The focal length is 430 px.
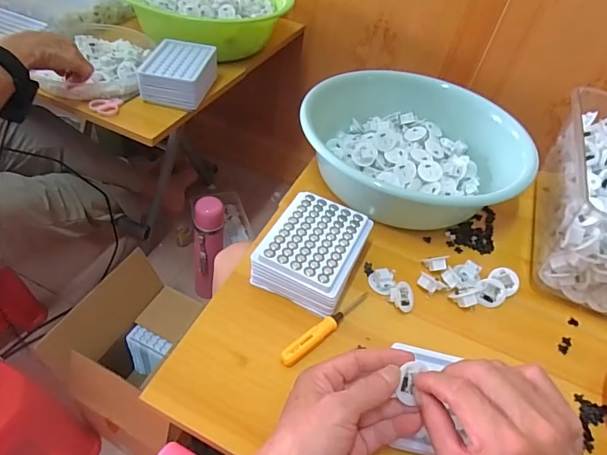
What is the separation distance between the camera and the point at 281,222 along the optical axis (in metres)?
0.483

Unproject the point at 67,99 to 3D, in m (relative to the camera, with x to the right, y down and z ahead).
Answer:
(-0.374, -0.202, 0.656)

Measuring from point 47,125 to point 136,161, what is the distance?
0.400m

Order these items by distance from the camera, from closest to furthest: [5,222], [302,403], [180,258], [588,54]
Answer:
1. [302,403]
2. [5,222]
3. [588,54]
4. [180,258]

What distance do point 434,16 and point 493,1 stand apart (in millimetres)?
100

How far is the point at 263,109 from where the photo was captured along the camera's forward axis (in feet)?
3.752

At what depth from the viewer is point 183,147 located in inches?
39.70

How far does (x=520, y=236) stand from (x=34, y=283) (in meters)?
0.956

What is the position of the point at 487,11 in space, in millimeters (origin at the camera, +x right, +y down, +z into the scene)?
(334, -394, 824)

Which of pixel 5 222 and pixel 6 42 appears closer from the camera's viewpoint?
pixel 6 42

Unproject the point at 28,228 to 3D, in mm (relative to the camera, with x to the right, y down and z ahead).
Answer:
(-513, 2, 767)

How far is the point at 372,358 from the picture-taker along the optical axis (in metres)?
0.357

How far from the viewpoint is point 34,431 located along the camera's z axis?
61.3 cm

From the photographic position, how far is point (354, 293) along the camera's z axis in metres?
0.490

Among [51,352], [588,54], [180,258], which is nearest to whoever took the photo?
[51,352]

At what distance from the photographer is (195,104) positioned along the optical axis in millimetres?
674

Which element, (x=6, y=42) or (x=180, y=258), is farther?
(x=180, y=258)

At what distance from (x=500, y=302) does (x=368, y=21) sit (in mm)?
655

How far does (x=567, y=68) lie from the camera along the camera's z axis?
84.3 cm

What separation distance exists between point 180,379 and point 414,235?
339 millimetres

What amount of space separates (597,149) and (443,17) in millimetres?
444

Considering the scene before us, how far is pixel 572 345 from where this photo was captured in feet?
1.605

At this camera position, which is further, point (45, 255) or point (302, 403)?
point (45, 255)
